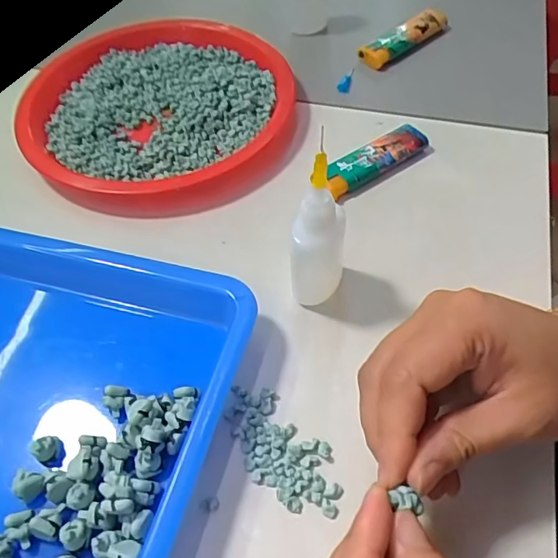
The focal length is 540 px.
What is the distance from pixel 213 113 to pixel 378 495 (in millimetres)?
269

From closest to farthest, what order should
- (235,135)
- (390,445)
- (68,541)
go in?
(390,445), (68,541), (235,135)

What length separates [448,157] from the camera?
0.350 meters

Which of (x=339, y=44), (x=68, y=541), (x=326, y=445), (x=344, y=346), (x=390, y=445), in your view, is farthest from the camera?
(x=339, y=44)

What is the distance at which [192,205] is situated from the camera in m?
0.321

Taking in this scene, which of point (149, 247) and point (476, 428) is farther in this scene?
point (149, 247)

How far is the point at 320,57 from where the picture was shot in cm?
47.0

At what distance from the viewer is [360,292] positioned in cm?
28.6

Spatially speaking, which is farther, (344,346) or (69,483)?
(344,346)

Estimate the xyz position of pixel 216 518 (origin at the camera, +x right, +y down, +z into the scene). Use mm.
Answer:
(-26, 100, 224)

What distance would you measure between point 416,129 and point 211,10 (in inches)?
28.16

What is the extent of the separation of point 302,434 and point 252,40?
28.9 centimetres

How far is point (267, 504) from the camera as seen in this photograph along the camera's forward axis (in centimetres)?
22.5

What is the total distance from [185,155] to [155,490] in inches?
8.17

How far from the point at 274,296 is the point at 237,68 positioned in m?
0.192

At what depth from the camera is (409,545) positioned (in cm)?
17.0

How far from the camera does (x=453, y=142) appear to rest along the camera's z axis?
0.355 meters

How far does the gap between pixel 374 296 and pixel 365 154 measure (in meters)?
0.099

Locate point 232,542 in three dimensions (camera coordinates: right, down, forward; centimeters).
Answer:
(-1.9, 10.8, 21.8)

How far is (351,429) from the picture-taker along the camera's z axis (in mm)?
245

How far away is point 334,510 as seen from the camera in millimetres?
221

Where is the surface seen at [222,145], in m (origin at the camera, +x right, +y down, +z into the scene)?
(-0.037, -0.088, 0.354)

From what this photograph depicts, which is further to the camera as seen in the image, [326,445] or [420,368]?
[326,445]
